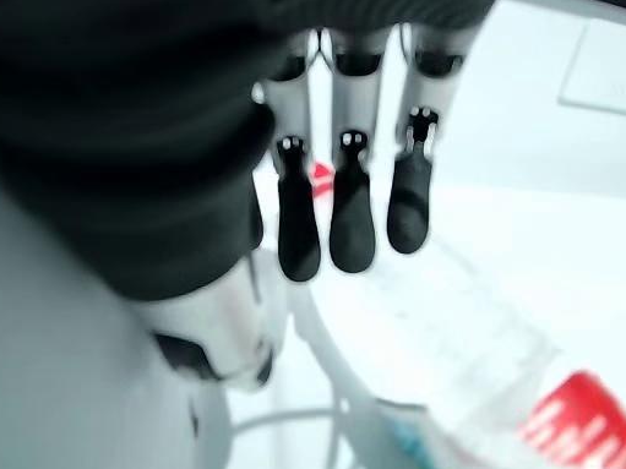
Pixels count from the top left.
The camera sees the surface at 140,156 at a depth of five centimetres.
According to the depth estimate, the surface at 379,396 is fourteen centimetres from the camera.
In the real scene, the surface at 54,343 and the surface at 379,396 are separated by twelve centimetres, point to point.
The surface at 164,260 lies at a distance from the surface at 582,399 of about thirteen centimetres.
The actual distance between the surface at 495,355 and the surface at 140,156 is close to twelve centimetres.
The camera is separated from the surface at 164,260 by seven centimetres.
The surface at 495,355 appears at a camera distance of thirteen centimetres.
